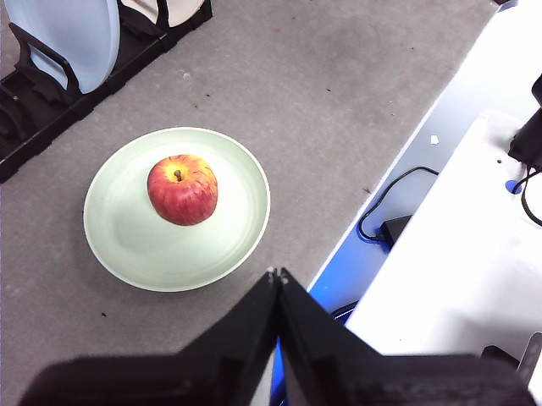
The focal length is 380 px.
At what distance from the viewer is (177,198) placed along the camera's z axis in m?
0.396

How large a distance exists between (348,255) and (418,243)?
0.762 meters

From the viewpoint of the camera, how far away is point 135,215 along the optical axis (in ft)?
1.444

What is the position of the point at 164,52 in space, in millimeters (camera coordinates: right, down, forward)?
(-162, -219, 556)

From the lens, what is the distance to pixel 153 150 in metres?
0.469

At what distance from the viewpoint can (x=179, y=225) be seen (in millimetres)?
436

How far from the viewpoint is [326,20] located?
600 millimetres

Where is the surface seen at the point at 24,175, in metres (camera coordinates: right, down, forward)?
(-0.302, -0.034, 0.461)

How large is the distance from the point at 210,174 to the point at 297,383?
346 mm

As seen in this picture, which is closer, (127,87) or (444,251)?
(444,251)

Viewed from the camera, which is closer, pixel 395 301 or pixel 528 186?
pixel 395 301

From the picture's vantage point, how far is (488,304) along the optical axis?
0.408 meters

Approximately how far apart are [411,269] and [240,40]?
0.404 metres

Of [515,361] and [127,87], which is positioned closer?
[515,361]

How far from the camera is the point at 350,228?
0.448 m

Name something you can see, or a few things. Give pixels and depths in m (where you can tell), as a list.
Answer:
- green plate (136,244): 0.426 m
- black cable (373,238)
- apple (182,189): 0.394 m

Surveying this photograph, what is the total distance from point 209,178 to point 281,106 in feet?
0.557

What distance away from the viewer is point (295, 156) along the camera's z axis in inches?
19.22
